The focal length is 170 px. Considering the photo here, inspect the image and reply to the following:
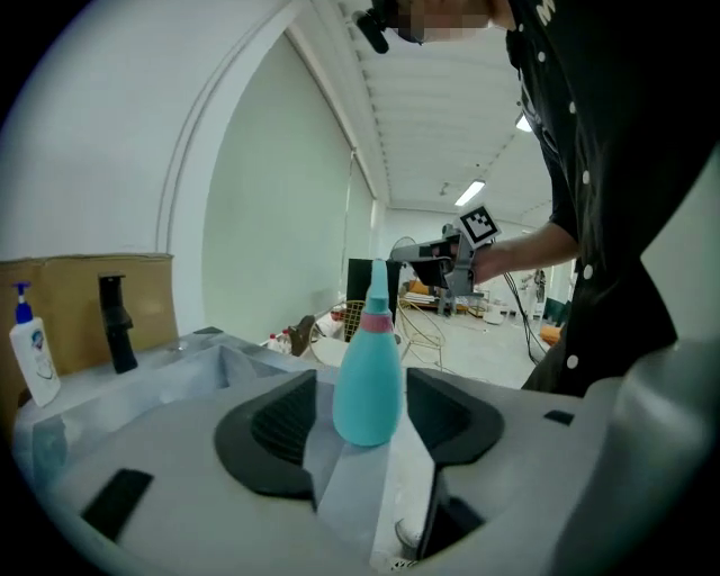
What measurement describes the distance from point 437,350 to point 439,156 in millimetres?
2989

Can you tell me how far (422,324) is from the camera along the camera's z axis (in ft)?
10.200

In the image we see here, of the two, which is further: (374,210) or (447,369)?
(374,210)

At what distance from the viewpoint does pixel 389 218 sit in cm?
445.3

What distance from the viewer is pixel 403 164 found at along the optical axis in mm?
2623

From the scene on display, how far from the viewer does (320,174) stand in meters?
1.301

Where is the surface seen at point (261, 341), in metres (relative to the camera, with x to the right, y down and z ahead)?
(-0.593, 0.319, 0.908)

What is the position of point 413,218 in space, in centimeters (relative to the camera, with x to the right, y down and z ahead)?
(143.3, -190.1, 433.9)

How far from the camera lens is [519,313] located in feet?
11.817

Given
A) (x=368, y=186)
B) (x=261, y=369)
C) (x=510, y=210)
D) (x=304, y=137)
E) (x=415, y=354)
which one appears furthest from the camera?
(x=510, y=210)

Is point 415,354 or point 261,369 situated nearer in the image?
point 261,369

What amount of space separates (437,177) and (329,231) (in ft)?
8.893

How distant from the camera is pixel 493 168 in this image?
2.042 metres

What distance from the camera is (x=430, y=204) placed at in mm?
4081

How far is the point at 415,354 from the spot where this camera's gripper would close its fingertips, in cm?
213.8

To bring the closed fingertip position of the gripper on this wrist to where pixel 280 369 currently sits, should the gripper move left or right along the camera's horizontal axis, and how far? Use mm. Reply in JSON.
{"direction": "left", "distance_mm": 155}

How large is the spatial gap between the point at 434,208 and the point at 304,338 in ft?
15.060

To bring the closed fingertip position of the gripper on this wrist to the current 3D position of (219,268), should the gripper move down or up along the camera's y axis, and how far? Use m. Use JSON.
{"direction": "up", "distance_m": 0.140}

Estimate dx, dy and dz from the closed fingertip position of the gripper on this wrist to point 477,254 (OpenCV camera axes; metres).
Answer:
(0.191, -0.111, 0.145)

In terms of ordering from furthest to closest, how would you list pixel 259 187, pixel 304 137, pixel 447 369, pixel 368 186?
pixel 368 186
pixel 447 369
pixel 304 137
pixel 259 187

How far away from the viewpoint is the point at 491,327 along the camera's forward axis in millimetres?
2990

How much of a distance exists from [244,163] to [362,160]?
2.114 meters

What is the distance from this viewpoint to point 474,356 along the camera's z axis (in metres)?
1.950

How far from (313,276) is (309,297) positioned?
192 mm

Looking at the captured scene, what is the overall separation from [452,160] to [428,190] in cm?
127.2

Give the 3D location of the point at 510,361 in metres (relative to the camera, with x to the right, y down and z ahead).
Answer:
(1.999, 0.986, 1.737)

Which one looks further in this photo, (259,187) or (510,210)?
(510,210)
